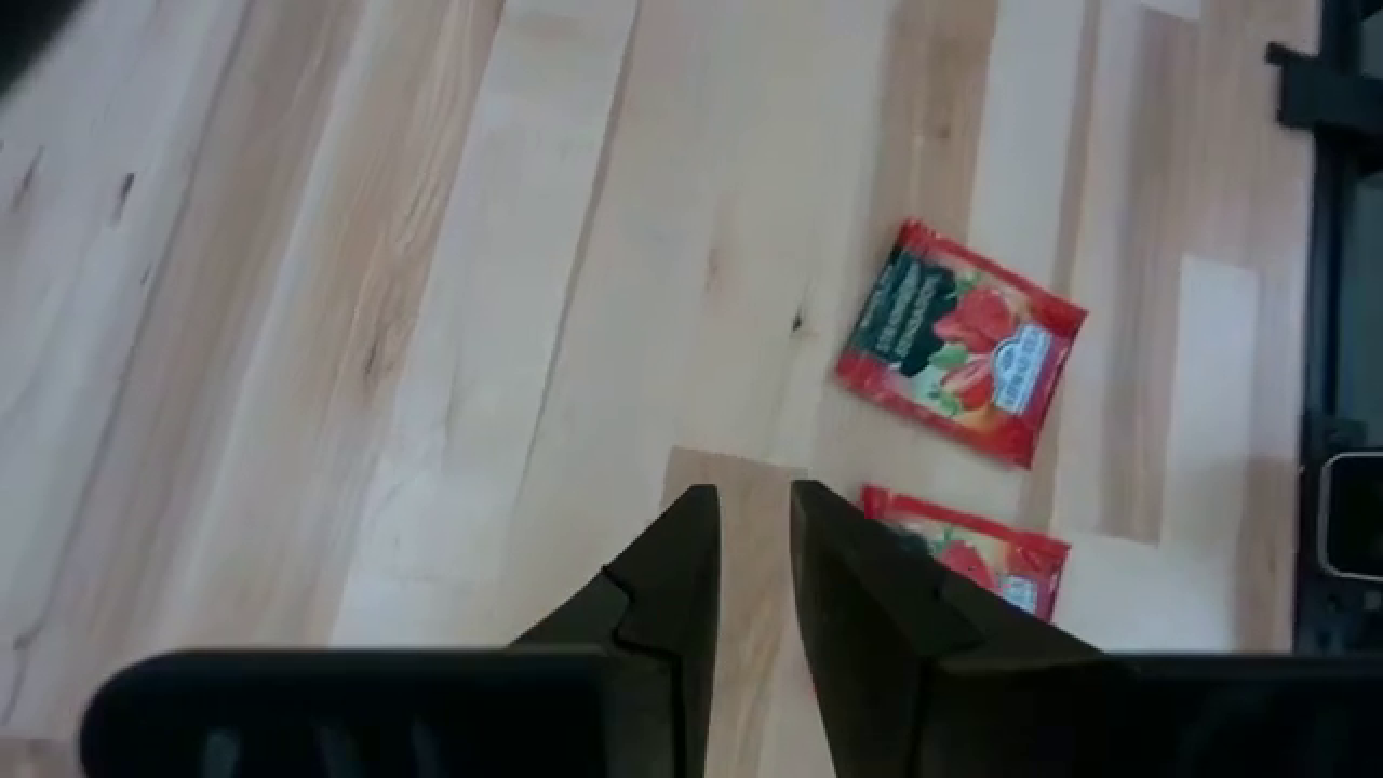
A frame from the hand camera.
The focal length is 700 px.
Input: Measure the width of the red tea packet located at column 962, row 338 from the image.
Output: It measures about 0.072 m.
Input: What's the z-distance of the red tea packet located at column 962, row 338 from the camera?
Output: Around 0.241 m.
